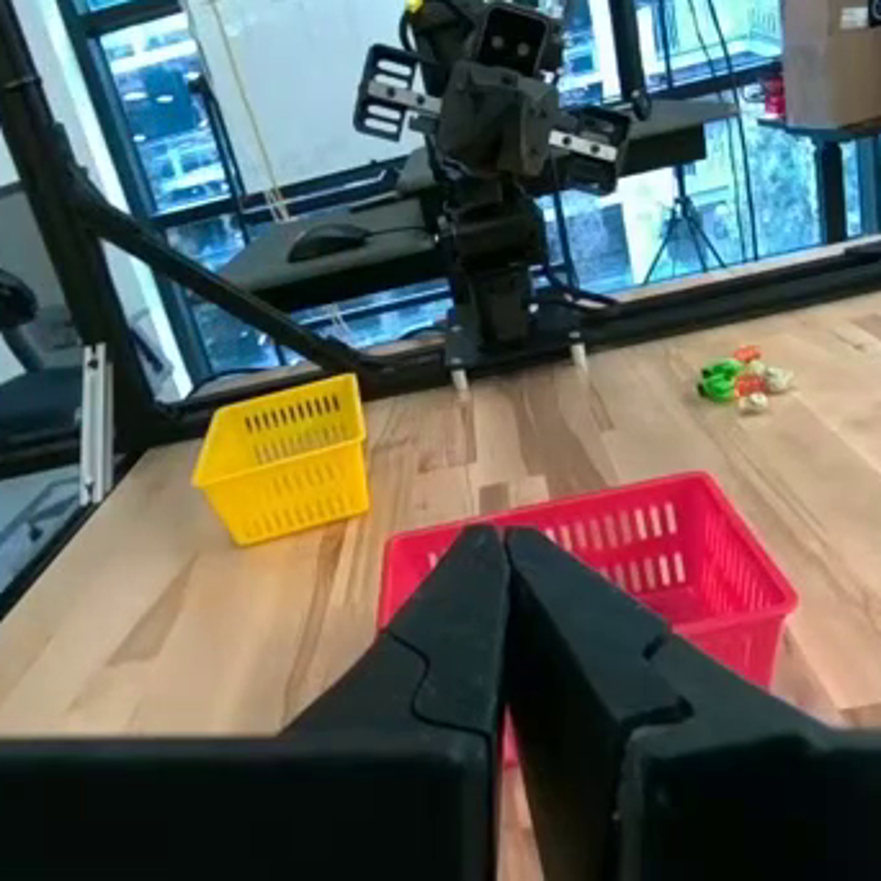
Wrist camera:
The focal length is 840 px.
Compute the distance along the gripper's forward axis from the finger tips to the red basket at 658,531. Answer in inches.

9.7

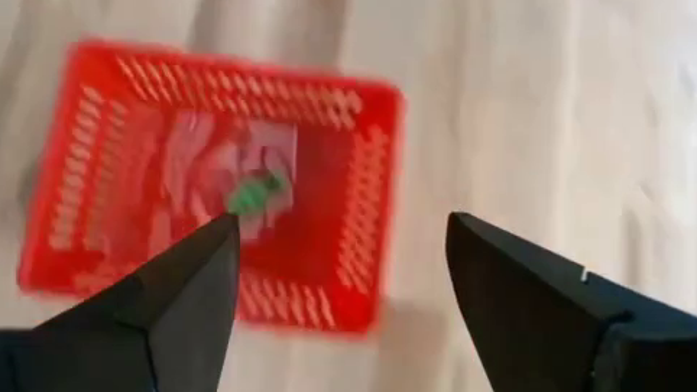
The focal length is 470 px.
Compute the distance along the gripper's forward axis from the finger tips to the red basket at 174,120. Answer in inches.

5.9

